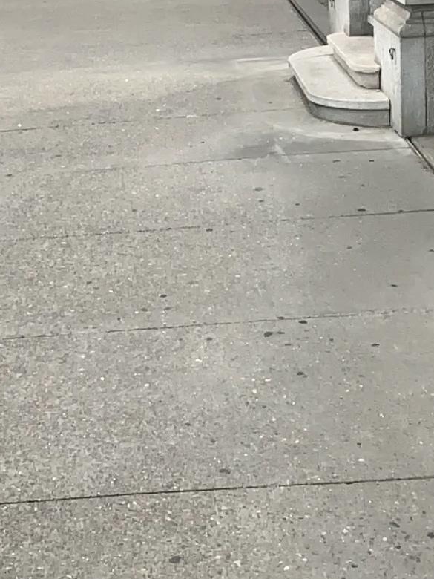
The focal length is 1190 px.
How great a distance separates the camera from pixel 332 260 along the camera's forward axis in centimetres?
485

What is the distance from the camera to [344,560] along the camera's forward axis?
2.92m

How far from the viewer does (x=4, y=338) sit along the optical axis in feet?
14.0

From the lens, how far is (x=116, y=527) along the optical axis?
10.1 ft

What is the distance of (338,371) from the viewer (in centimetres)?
387

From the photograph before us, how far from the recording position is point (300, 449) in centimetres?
342
